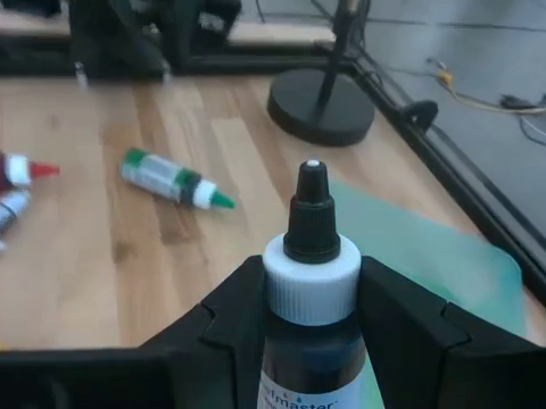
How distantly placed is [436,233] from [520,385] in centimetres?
31.7

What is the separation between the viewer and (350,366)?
0.322 ft

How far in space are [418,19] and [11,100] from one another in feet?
12.33

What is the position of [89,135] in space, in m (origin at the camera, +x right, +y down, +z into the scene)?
(-0.208, -0.078, 0.418)

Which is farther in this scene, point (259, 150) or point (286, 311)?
point (259, 150)

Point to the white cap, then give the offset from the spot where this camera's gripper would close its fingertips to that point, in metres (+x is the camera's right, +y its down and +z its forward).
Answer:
(311, 273), offset (-0.002, -0.002, -0.018)

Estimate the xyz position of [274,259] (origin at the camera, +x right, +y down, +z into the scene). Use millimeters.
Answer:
(0, 14, 96)

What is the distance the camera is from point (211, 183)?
0.37 metres

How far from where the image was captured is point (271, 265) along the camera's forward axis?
94 mm

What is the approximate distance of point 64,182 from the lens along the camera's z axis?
36.9 centimetres

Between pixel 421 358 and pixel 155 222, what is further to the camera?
pixel 155 222

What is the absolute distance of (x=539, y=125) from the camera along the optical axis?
2.52 meters

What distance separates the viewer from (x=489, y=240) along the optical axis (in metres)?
0.43

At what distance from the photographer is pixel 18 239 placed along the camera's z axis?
0.32m

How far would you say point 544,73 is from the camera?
10.269 feet

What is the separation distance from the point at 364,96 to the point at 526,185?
1956 millimetres

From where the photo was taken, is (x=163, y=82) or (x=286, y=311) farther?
(x=163, y=82)

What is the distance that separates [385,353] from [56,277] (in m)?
0.30

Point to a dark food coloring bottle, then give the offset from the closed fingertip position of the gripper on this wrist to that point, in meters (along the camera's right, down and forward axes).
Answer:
(309,330), offset (-0.002, 0.013, -0.015)
